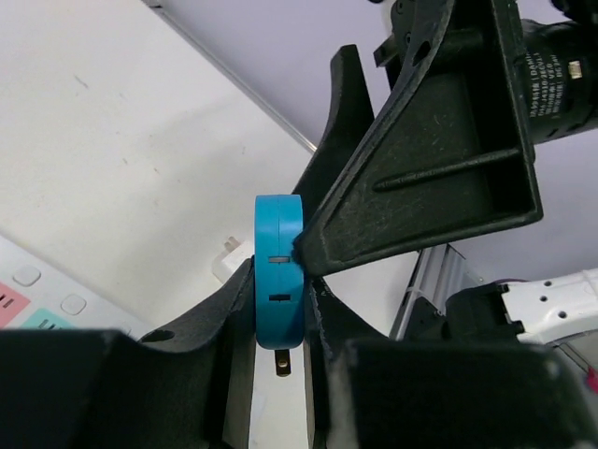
The camera is separated from the surface at x=423, y=260 by 64.8 cm.
The distance from the camera to the surface at x=197, y=14 exceeds that to the surface at x=137, y=123 by 21.8 cm.
From the metal prong near x=282, y=361 to the surface at x=197, y=14 it is 81.1 cm.
In this image, the depth of the metal prong near x=282, y=361 is roughly 3.3 cm.
Of the two, the surface at x=144, y=240 and the surface at x=247, y=201, the one nearest the camera is the surface at x=144, y=240.
Measured from the camera, the surface at x=392, y=296 sits behind the surface at x=69, y=314 by 26.6 cm.
